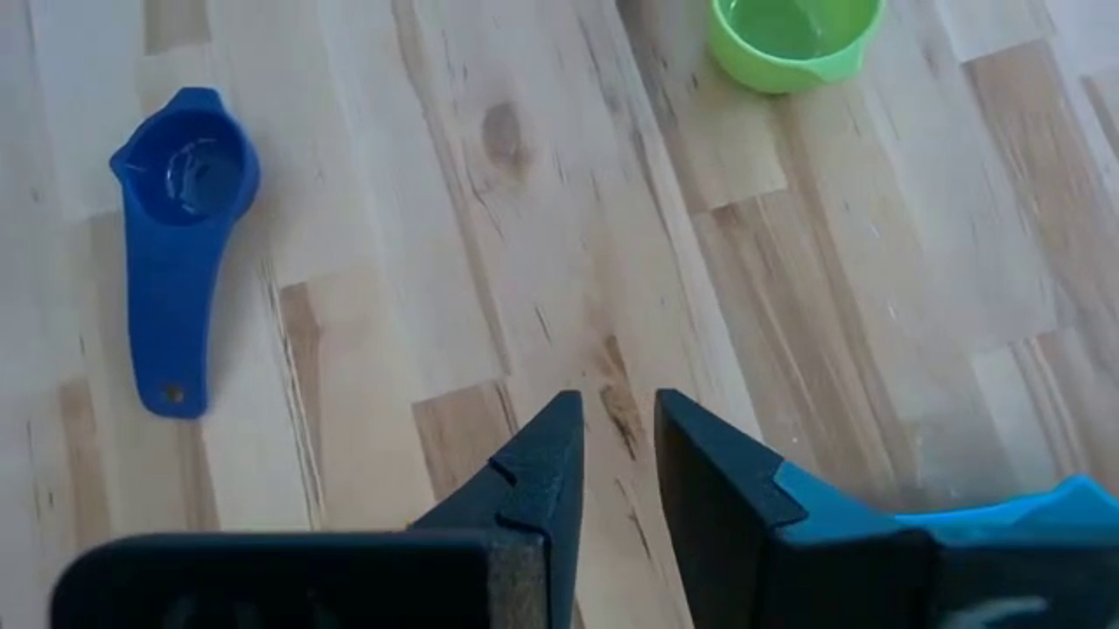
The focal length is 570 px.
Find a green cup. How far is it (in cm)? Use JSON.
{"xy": [787, 44], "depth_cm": 24.5}
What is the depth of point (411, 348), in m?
0.237
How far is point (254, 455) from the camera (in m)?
0.233
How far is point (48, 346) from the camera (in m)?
0.243
